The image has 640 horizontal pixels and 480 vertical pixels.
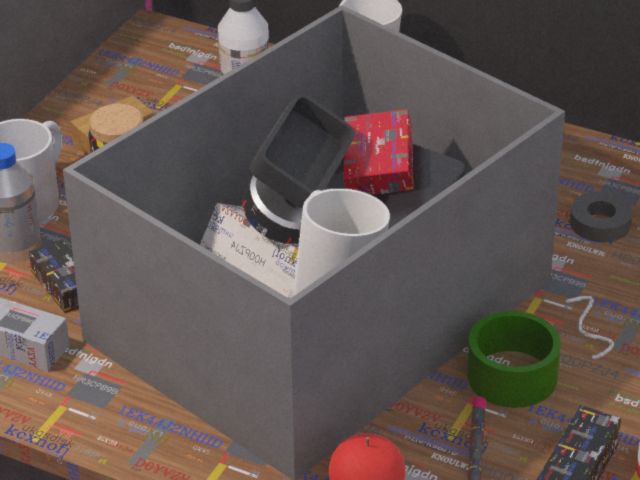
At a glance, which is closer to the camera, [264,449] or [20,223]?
[264,449]

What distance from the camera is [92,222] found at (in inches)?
73.17

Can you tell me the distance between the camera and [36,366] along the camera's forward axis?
6.406ft

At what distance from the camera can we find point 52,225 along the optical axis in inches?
84.17

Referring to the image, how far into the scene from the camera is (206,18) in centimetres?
252.7

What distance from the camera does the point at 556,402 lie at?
1.909 meters

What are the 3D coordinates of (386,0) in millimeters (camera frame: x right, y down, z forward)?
(80, -287, 2302)

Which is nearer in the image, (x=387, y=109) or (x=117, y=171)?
(x=117, y=171)

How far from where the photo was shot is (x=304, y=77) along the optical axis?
2.072m

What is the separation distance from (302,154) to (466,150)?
0.200 metres

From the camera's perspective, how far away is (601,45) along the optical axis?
226.6cm

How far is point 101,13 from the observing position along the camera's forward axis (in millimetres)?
2403

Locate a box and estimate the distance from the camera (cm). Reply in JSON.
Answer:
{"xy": [380, 153], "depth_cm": 196.5}

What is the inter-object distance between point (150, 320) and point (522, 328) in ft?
1.239

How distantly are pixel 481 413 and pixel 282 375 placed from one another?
0.235 metres

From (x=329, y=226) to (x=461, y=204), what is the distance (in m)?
0.131

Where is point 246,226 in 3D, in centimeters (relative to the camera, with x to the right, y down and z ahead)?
(-7.5, -1.4, 197.1)

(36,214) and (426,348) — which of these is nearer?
(426,348)
